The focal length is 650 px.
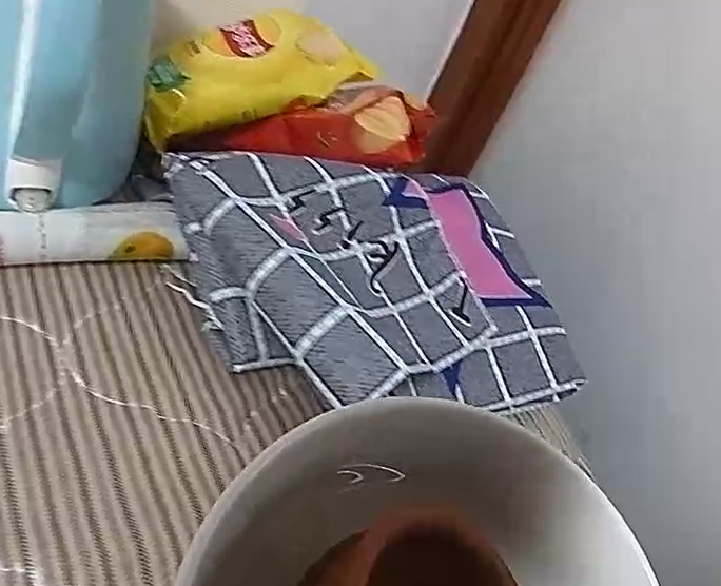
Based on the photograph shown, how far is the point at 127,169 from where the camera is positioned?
406 mm

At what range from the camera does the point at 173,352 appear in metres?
0.334

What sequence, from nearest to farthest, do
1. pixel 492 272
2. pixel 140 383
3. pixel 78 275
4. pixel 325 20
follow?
pixel 140 383 → pixel 78 275 → pixel 492 272 → pixel 325 20

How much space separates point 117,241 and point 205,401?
0.359 ft

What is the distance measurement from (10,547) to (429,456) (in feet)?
0.585

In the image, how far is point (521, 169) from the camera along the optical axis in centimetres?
66.0

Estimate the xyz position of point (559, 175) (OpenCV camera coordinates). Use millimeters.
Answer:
(202, -124, 622)

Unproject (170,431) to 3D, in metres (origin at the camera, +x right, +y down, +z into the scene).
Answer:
(-0.090, 0.066, 0.293)

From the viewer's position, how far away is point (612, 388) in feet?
1.890

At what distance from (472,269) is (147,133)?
240 millimetres

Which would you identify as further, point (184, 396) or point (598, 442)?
point (598, 442)

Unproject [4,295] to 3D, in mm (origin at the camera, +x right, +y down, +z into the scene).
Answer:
(-187, -5, 310)

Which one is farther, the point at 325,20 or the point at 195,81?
the point at 325,20

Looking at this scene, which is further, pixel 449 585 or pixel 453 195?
pixel 453 195

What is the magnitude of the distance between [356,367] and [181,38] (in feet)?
1.137

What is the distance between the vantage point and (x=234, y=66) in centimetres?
45.1

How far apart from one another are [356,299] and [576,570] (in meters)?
0.241

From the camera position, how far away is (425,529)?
0.120 metres

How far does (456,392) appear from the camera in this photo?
1.350ft

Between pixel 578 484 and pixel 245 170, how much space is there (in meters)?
0.286

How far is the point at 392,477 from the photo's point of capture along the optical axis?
134 millimetres

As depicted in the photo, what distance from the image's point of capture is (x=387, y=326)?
14.78 inches

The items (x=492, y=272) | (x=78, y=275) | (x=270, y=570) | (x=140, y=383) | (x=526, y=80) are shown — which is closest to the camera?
(x=270, y=570)
